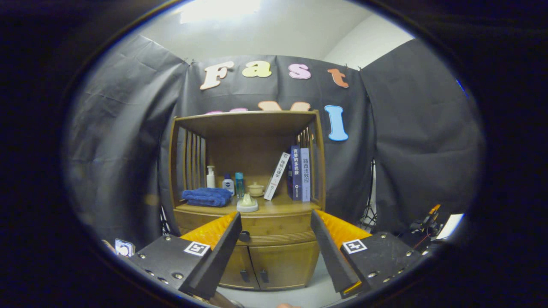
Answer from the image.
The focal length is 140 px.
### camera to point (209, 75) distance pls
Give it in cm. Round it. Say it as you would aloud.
Ninety centimetres

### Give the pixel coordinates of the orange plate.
Not in frame

